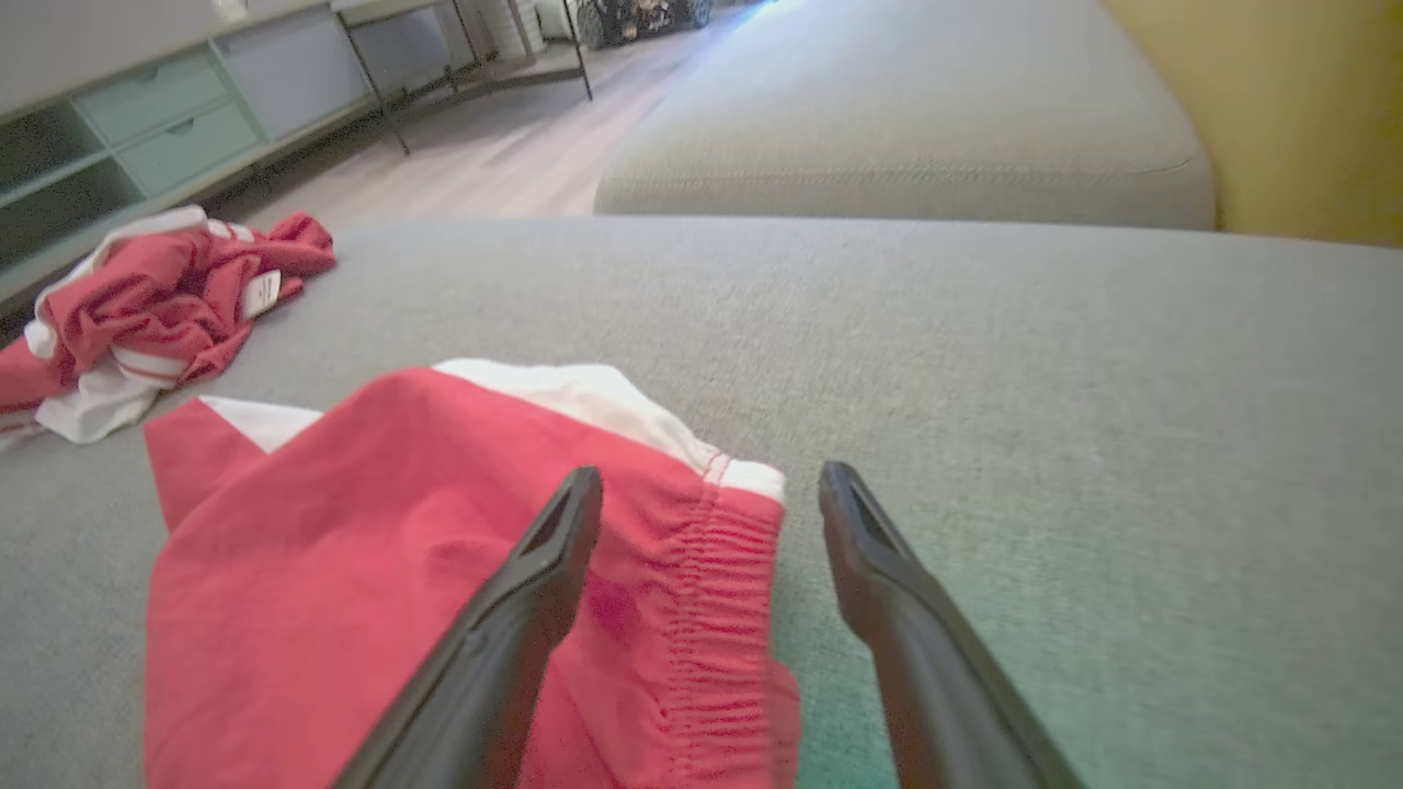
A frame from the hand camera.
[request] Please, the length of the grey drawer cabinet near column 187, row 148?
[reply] Approx. 391 mm.
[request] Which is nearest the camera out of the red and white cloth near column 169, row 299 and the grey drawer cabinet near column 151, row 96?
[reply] The red and white cloth.
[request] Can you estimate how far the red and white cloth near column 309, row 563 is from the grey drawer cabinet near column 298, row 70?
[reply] Approx. 2583 mm.
